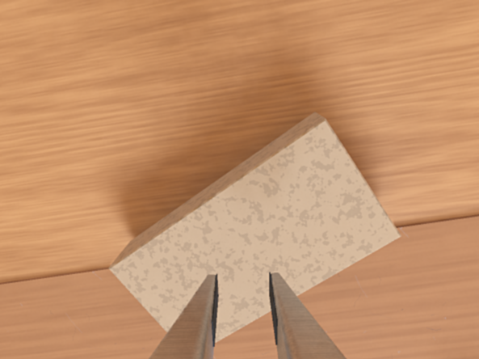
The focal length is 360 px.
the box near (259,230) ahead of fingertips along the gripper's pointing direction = 3.6cm
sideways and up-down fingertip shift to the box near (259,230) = Right: 0.9cm; up: 0.9cm
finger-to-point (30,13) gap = 19.4cm
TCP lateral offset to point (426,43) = Right: 10.3cm
